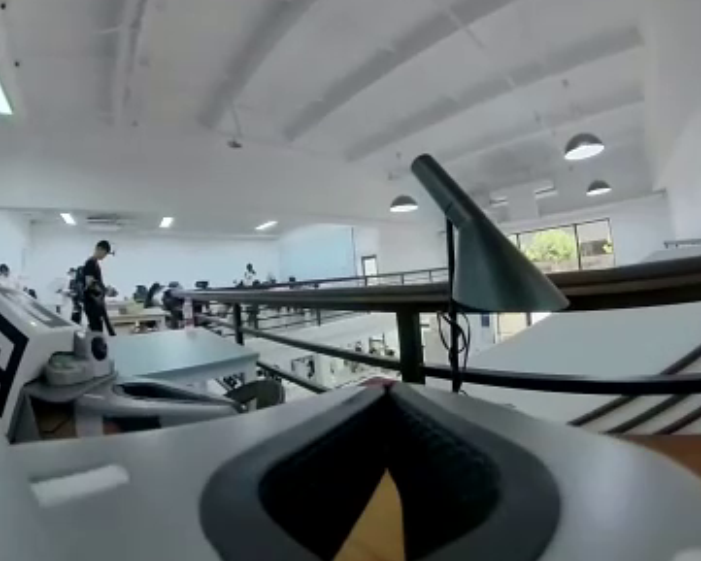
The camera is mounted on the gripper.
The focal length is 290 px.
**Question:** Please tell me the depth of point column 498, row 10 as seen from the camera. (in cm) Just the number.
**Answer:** 210.4

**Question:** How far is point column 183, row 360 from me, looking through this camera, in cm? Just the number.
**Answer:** 131.0

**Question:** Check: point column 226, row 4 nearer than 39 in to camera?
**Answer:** no

